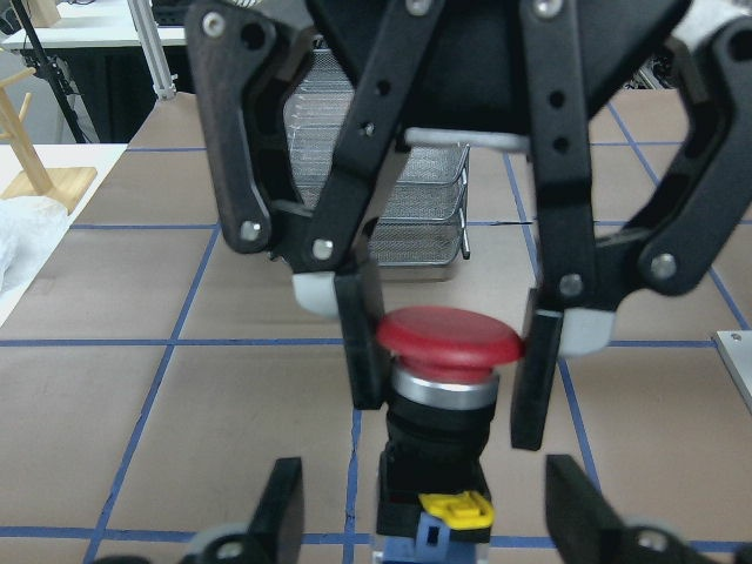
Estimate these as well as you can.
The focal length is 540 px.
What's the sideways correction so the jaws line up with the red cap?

Right by 0.6 cm.

